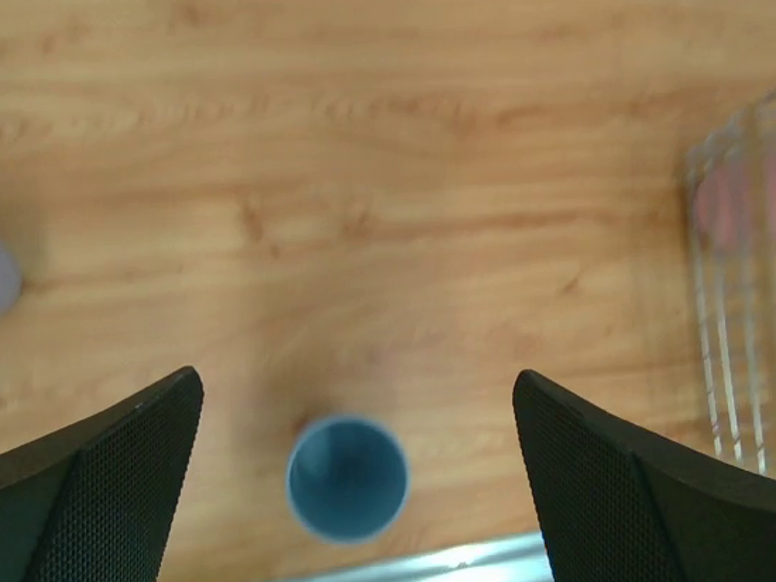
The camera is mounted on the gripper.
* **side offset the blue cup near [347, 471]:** 1.1 centimetres to the left
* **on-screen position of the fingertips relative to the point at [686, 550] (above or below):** above
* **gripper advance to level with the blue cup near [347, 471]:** 9.7 centimetres
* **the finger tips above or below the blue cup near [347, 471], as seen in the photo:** above
